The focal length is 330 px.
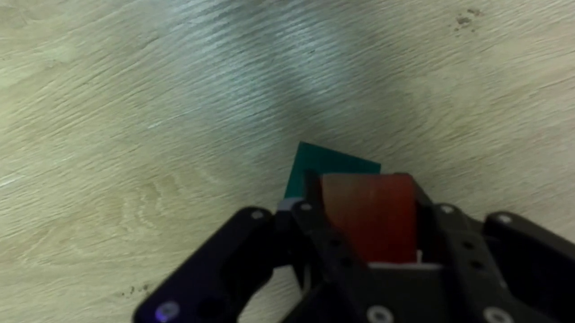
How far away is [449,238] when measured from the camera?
0.325 ft

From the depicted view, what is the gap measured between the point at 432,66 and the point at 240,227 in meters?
0.19

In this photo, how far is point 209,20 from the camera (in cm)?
23.9

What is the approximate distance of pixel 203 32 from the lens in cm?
23.9

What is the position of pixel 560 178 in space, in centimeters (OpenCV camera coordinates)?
(19.1, 1.1, 23.3)

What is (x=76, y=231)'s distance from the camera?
246 mm

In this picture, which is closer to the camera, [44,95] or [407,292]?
[407,292]

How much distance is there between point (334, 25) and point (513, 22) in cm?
12.6

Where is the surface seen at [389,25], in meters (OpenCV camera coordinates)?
(0.071, -0.098, 0.235)

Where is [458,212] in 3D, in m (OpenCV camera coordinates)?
(0.063, 0.019, 0.124)

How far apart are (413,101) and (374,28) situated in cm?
5.9

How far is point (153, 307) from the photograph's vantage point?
79mm

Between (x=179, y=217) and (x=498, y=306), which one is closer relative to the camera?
(x=498, y=306)

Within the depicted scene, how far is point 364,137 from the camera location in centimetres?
23.7

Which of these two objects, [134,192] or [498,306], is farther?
[134,192]

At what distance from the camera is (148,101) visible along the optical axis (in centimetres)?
24.2

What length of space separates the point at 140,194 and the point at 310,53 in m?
0.16

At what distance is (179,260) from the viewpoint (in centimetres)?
24.4

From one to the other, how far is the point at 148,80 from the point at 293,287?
0.19 m

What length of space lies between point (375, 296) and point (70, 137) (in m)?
0.25

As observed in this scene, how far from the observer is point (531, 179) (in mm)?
234
